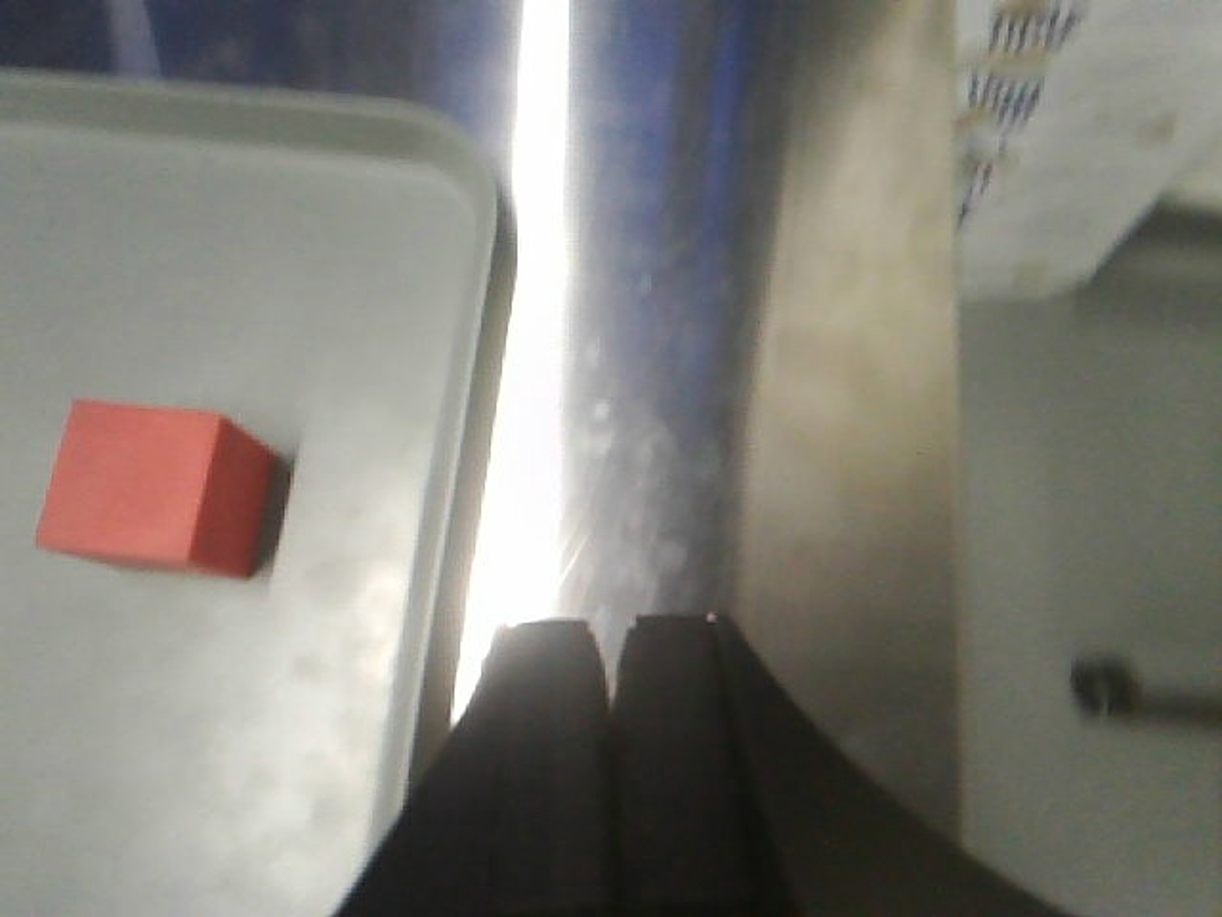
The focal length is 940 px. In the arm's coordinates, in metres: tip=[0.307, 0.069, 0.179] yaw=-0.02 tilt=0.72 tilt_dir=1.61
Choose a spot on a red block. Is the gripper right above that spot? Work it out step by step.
Red block: at (155, 486)
Where the gripper would land: (612, 663)
Gap right in the picture ≈ -0.101 m
Gap up in the picture ≈ 0.044 m
Picture right, in the arm's axes = (cos(yaw), sin(yaw)) = (cos(-0.02), sin(-0.02)) = (1.000, -0.020)
Picture up, in the arm's axes = (-sin(yaw), cos(yaw)) = (0.020, 1.000)
Move = gap right * picture right + gap up * picture up = -0.101 * (1.000, -0.020) + 0.044 * (0.020, 1.000) = (-0.100, 0.046) m
Target = tip + move = (0.307, 0.069) + (-0.100, 0.046) = (0.207, 0.115) m
Distance to move = sqrt((-0.100)^2 + 0.046^2) = 0.110 m
Lined up (within 0.02 m)? 0.110 >= 0.02, so no
